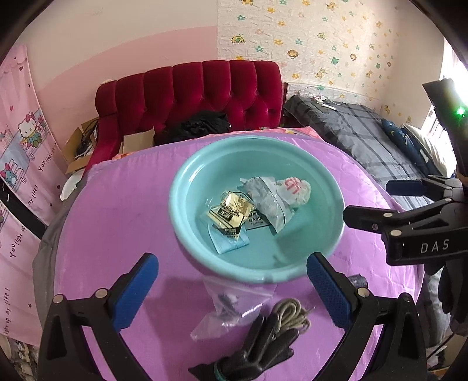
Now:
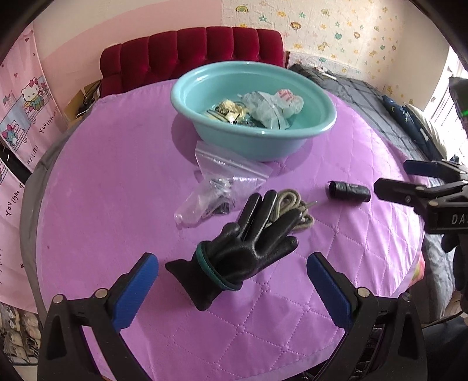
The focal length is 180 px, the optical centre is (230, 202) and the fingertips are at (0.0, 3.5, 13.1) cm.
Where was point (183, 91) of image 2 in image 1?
[180, 195]
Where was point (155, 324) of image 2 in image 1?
out of view
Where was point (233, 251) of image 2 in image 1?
[242, 368]
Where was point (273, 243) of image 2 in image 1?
[273, 357]
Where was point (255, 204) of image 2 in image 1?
[259, 328]
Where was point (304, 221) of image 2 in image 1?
[303, 326]
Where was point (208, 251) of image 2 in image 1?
[223, 369]
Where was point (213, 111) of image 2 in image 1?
[216, 214]
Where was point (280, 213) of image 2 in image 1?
[282, 325]
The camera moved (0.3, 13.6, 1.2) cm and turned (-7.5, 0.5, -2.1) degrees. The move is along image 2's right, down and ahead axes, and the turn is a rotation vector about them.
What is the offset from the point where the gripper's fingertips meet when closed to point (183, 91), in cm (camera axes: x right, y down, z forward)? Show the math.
In image 1: (180, 195)
Lens distortion: too large to triangulate
Estimated depth ≈ 25.3 cm
Right of the camera ≈ -7.9 cm
Down from the camera ≈ -18.7 cm
Offset = (right, down, depth) − fingertips = (-7.9, -18.7, 25.3) − (0.0, 3.5, 13.1) = (-7.9, -22.2, 12.2) cm
Between the fingers? no
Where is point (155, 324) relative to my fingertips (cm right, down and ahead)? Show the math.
In image 1: out of view, so can't triangulate
Estimated depth ≈ 16.4 cm
Right of the camera ≈ -8.9 cm
Down from the camera ≈ 14.5 cm
Offset = (right, down, depth) − fingertips = (-8.9, 14.5, 16.4) − (0.0, 3.5, 13.1) = (-8.9, 11.0, 3.3) cm
Between the fingers? no
